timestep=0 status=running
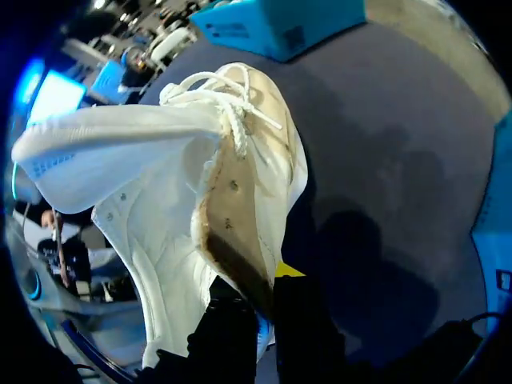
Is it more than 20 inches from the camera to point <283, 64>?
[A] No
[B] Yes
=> A
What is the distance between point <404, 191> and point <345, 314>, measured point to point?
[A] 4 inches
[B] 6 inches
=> B
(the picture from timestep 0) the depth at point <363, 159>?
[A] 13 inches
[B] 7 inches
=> B
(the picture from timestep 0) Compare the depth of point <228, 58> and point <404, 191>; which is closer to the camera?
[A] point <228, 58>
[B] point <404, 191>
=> B
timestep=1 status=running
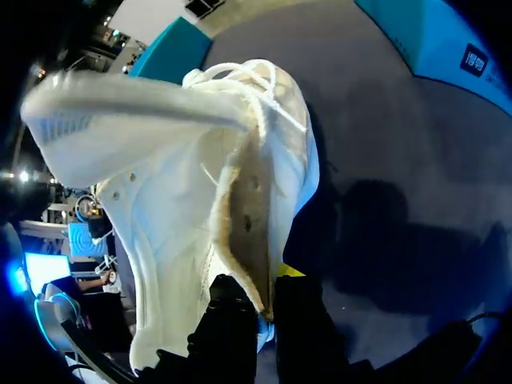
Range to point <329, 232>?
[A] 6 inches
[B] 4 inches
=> A
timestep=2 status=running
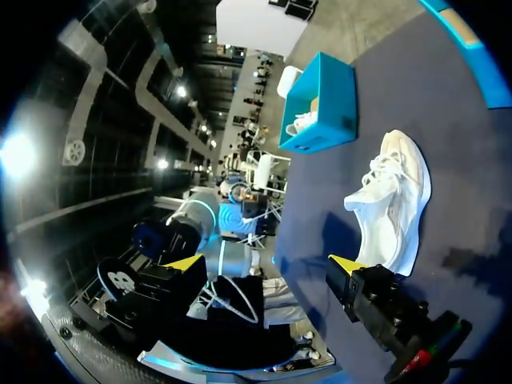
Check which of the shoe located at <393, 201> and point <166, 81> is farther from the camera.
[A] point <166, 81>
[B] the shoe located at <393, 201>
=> A
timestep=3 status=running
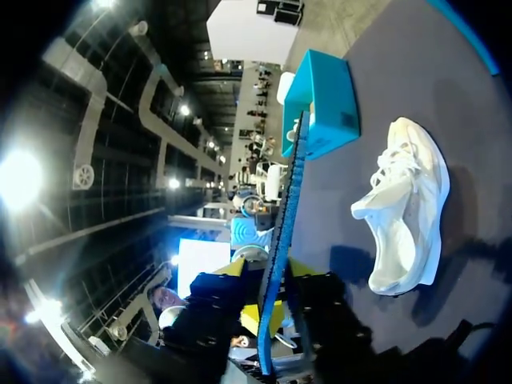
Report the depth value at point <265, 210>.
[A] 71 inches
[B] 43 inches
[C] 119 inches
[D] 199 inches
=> C
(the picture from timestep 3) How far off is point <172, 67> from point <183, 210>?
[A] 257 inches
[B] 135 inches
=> A
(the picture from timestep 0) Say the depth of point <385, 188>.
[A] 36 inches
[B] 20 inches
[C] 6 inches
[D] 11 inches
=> C
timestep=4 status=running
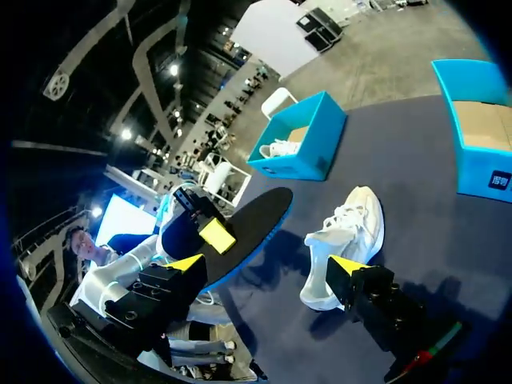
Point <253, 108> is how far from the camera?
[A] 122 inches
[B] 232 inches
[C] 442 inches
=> B
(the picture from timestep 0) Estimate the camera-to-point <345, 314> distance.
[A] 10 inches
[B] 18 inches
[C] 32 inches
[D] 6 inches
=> D
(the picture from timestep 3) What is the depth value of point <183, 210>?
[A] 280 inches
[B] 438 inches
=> A
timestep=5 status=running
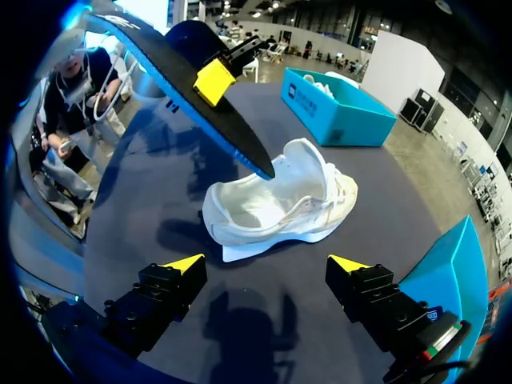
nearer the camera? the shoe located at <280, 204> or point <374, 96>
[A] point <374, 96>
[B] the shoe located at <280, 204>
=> B
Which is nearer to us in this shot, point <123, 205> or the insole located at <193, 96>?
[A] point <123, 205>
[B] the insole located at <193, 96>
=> B
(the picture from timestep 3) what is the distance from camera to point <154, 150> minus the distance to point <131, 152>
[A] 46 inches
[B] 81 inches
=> A
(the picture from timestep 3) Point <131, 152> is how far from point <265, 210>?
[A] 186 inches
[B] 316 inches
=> A
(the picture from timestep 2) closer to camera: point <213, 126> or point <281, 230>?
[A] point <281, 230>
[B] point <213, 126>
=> A
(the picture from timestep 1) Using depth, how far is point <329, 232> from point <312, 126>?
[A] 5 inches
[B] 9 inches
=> A
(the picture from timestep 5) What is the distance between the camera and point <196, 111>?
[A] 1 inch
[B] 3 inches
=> B
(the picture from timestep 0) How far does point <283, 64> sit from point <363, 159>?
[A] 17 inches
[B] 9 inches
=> B
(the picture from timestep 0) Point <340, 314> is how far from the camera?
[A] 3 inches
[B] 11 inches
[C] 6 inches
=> C
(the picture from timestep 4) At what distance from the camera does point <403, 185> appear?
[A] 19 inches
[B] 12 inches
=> B
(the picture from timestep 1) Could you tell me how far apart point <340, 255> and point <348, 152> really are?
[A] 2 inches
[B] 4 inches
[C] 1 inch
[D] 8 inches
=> B
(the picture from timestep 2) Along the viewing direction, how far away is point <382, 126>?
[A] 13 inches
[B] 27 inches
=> A
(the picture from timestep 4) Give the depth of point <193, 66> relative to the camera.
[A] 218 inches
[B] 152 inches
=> A
